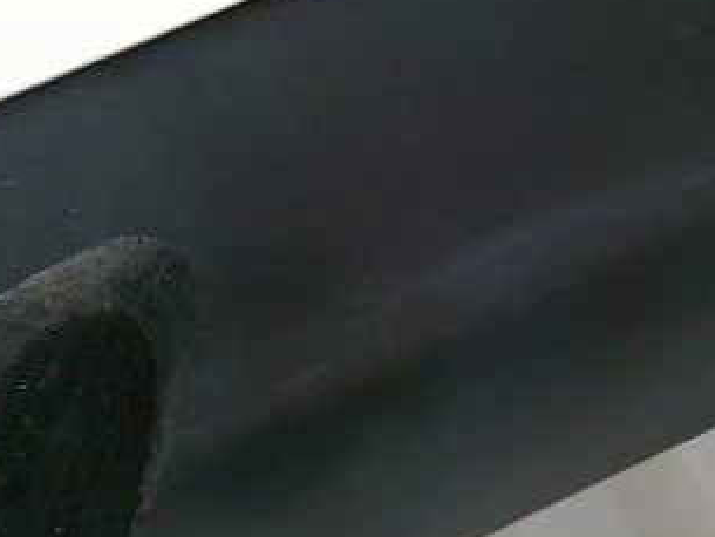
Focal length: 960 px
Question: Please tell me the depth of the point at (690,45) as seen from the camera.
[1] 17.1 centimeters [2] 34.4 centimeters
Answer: 1

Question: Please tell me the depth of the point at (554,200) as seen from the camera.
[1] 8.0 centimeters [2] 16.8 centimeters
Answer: 2

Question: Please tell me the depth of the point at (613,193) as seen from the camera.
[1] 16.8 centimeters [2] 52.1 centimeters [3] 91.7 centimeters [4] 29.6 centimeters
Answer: 1

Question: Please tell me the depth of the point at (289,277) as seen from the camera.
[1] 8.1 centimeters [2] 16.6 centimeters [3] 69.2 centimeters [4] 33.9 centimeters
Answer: 2

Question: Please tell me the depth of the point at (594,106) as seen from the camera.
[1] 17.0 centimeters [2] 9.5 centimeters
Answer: 1

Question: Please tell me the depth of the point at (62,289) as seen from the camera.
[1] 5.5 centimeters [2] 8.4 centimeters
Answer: 2

